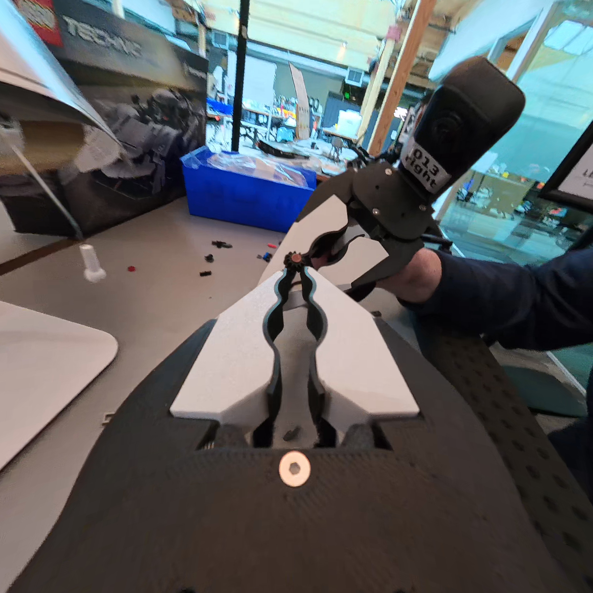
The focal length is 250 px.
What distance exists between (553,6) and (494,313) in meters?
4.522

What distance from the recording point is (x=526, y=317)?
0.322 m

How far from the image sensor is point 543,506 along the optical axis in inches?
7.44

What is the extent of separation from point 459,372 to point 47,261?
51.4 cm

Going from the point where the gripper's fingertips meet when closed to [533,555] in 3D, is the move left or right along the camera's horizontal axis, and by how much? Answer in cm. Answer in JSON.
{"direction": "right", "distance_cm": 4.0}

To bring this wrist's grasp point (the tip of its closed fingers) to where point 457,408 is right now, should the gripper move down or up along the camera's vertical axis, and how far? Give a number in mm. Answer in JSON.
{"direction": "down", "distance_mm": 44}

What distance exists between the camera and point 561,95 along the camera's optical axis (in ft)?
9.667

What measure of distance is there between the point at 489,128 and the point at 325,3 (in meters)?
7.435

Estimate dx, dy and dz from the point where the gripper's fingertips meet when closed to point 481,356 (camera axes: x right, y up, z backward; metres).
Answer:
(0.238, -0.093, -0.167)

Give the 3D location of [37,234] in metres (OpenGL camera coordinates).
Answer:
(-0.362, 0.087, -0.347)

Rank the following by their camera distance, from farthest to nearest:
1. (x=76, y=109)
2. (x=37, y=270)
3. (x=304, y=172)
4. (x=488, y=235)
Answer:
(x=488, y=235)
(x=304, y=172)
(x=37, y=270)
(x=76, y=109)

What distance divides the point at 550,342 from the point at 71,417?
1.707 feet

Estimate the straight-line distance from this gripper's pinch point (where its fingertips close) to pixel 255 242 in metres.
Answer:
0.348

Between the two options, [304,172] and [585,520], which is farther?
[304,172]

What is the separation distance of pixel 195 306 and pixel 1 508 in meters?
0.201

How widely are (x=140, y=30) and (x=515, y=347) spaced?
705 millimetres

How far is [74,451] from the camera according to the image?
0.168 m

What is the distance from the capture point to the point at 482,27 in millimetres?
3896

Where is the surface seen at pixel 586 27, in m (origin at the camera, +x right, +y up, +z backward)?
(3.184, 2.957, -2.730)

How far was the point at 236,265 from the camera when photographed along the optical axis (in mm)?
400

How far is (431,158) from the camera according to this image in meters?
0.172

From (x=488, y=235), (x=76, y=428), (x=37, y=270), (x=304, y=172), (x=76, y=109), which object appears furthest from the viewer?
(x=488, y=235)

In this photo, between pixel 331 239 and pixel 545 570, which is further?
pixel 331 239

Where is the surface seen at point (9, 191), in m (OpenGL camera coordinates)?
(-0.357, 0.130, -0.309)

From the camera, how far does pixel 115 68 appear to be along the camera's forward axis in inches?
13.34

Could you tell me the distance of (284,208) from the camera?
1.665 feet

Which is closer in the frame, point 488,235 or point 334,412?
point 334,412
